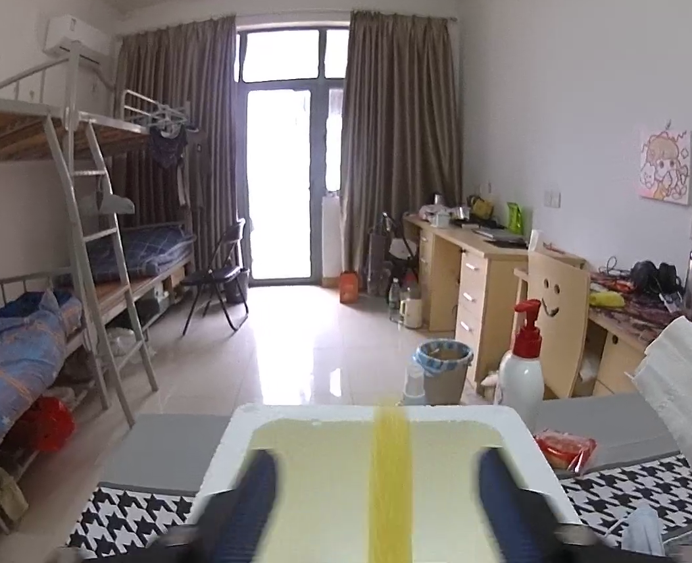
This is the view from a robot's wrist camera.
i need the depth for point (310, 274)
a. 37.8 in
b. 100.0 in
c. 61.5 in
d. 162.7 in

d.

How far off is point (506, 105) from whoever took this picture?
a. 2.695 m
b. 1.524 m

a.

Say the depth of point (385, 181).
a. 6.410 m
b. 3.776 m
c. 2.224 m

b.

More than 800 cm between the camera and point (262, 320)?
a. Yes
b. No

b.

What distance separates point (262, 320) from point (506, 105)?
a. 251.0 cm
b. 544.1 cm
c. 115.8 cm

a.

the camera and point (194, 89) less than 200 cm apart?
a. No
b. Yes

a.

